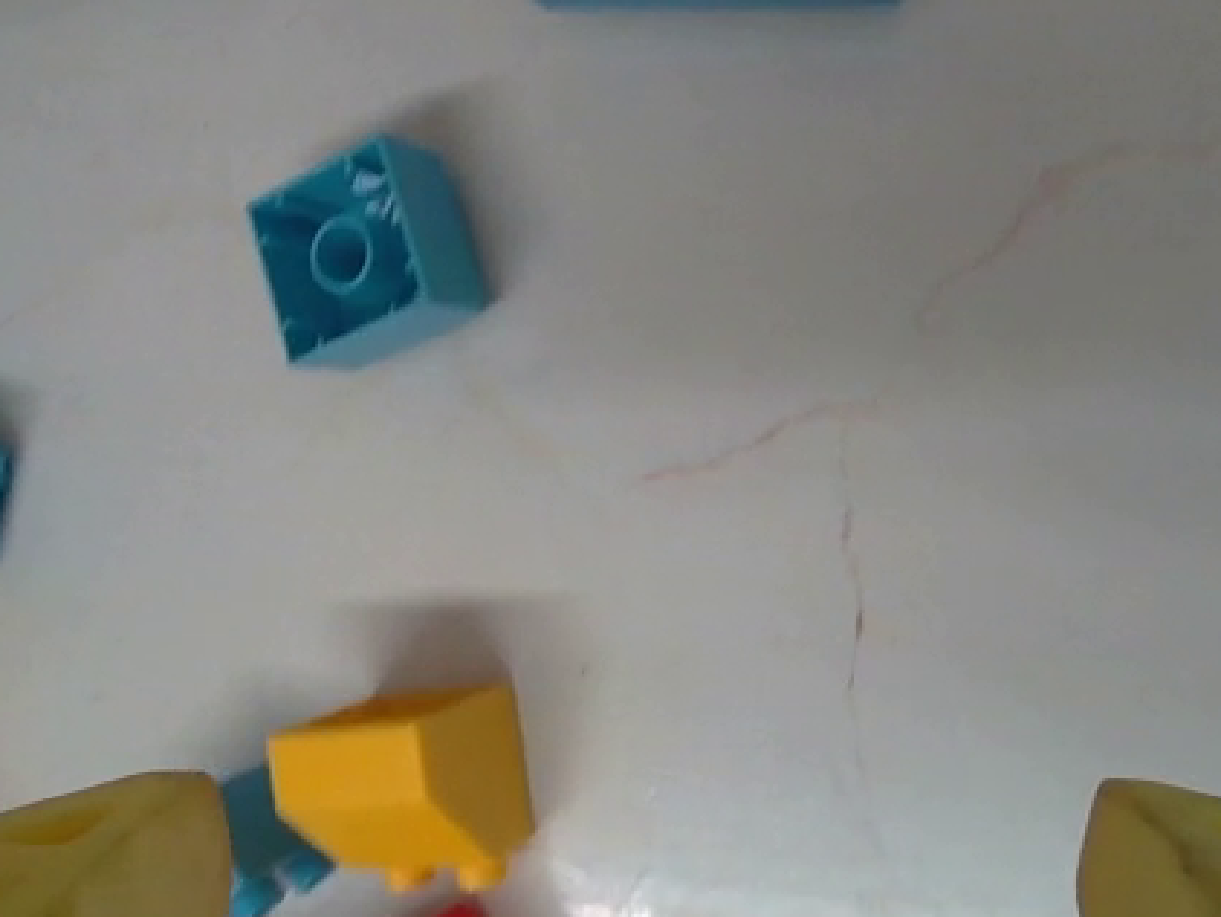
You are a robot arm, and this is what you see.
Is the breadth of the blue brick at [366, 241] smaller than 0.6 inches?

nope

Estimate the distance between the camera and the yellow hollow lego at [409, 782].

Looks like 7.2 inches.

